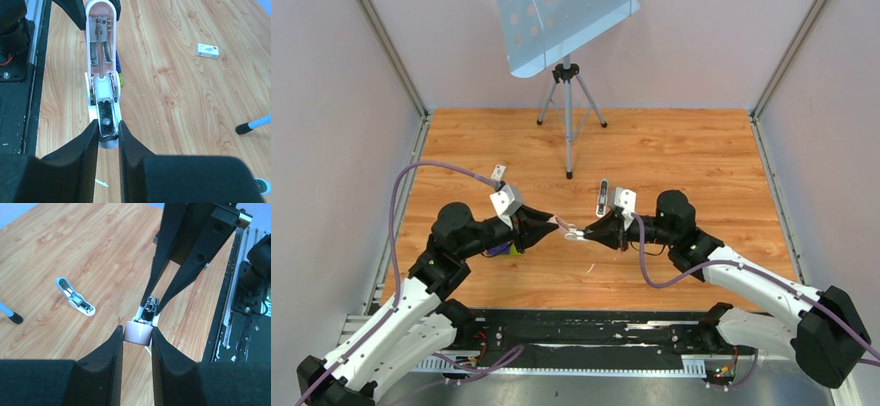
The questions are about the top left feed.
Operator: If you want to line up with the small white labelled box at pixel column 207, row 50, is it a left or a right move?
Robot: Right.
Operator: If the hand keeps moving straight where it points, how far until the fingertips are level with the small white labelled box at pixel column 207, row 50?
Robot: 32.4 centimetres.
